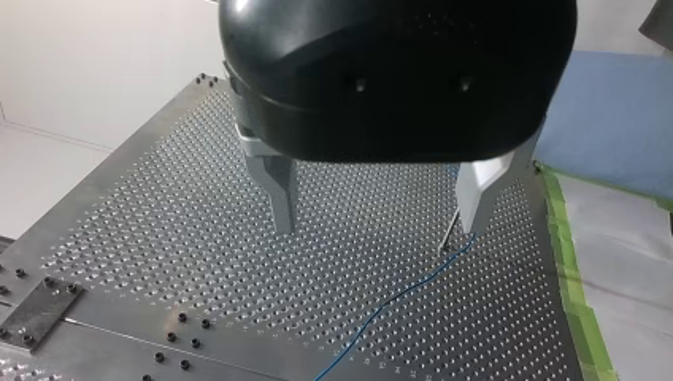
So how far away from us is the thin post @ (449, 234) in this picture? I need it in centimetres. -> It's 80.1 cm away.
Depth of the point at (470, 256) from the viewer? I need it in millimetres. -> Roughly 811 mm from the viewpoint.
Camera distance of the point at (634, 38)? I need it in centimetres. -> That's 153.3 cm.
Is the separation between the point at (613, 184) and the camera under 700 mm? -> No
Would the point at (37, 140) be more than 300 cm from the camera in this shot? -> No
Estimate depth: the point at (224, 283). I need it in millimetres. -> Maybe 661 mm.
